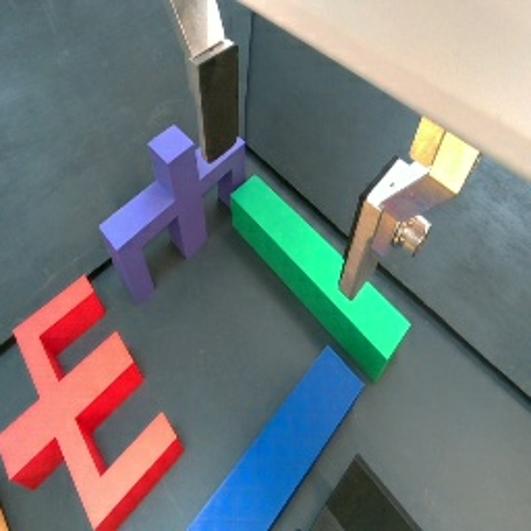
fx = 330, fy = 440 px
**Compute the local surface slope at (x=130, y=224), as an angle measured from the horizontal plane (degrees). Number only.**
1

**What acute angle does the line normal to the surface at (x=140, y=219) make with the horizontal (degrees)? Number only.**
89

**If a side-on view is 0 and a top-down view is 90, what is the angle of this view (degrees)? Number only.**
53

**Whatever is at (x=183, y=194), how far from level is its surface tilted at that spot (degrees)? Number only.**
89

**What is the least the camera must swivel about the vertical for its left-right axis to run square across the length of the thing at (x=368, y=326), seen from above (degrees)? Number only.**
46

